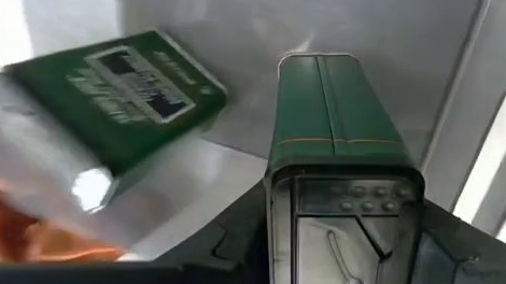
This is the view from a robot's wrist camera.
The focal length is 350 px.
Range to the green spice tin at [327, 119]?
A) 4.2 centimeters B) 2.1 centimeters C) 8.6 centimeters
C)
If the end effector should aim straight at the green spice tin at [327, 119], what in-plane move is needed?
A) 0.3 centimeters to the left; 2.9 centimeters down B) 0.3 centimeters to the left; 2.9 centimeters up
B)
